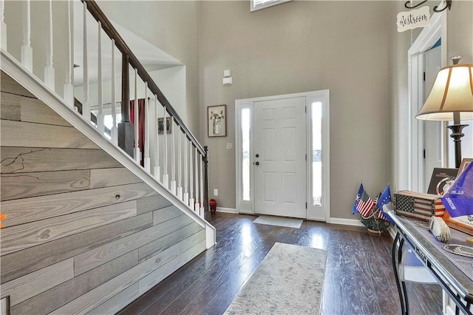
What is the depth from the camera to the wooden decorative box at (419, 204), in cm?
107.8
